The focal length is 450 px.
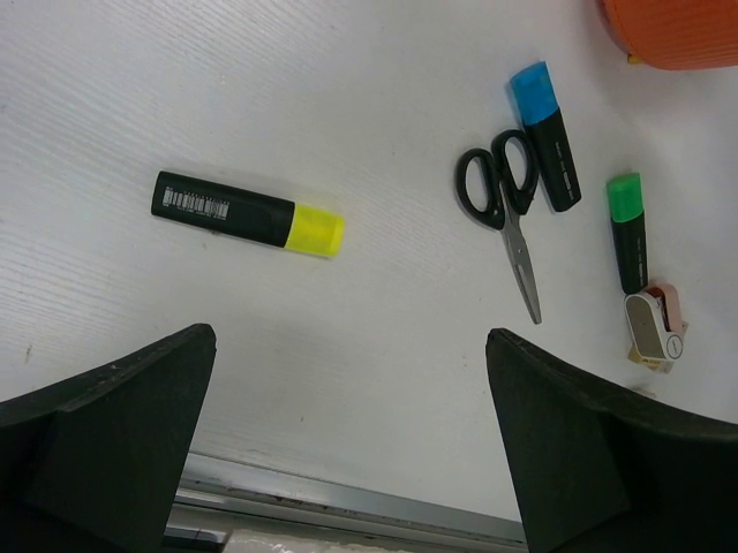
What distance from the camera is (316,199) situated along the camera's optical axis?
273mm

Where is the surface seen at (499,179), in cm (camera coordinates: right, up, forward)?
(9.2, 7.1, 30.6)

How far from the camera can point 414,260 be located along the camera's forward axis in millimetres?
310

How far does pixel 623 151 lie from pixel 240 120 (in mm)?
292

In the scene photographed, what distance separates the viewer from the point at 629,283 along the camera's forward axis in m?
0.384

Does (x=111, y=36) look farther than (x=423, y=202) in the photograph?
No

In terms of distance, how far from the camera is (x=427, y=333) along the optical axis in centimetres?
33.0

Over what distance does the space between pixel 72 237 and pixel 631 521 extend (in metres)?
0.259

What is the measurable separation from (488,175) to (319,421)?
0.677 ft

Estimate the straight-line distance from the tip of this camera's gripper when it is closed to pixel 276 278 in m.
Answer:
0.138

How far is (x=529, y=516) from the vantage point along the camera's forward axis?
111 mm

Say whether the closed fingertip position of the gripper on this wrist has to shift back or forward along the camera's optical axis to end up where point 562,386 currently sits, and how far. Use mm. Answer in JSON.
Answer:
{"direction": "back", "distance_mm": 56}

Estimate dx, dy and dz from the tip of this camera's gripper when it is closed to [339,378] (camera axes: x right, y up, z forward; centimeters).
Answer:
(-1.2, -4.9, 16.4)

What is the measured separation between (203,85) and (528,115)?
0.672 feet

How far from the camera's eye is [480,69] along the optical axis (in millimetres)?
288

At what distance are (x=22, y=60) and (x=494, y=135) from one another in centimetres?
26.5

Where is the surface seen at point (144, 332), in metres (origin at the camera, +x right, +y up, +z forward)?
(-0.126, -0.028, 0.258)

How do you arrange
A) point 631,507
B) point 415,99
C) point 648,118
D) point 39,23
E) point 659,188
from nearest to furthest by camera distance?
1. point 631,507
2. point 39,23
3. point 415,99
4. point 648,118
5. point 659,188

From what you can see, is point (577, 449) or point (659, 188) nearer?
point (577, 449)

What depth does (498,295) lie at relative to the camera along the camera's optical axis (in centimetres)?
34.5

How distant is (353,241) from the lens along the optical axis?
28.9 cm

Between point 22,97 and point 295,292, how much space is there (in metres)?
0.167

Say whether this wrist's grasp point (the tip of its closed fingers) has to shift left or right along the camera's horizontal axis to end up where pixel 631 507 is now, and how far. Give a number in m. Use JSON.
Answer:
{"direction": "right", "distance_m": 0.047}

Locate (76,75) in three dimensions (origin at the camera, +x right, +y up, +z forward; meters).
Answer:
(-0.138, 0.100, 0.213)

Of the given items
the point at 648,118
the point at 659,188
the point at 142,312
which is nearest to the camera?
the point at 142,312

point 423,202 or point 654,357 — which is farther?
point 654,357

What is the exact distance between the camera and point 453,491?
1.271 feet
